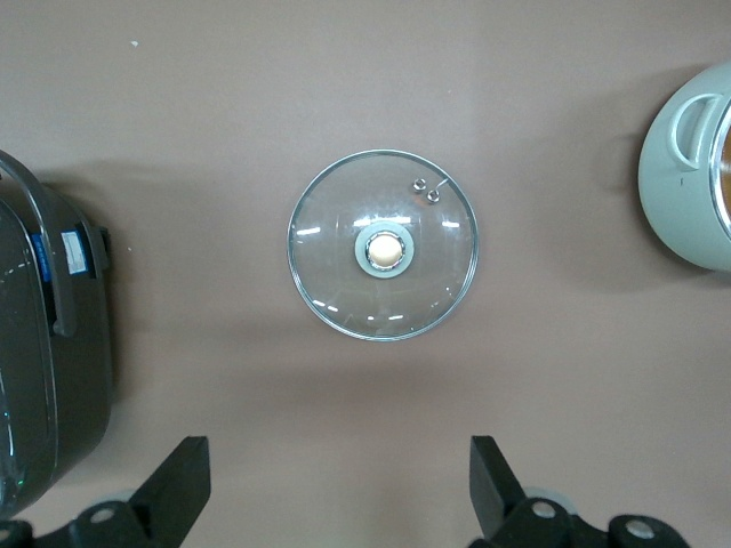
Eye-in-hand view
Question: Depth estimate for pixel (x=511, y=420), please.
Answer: 59.2 centimetres

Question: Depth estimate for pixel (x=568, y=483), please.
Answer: 60.4 centimetres

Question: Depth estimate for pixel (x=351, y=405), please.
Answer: 58.7 centimetres

